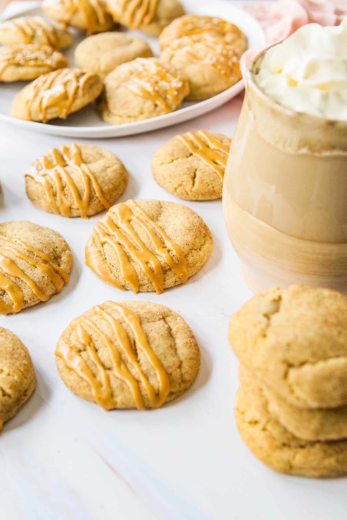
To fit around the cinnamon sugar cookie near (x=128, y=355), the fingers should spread 74 mm.
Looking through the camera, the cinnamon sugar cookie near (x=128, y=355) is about 373 mm away.
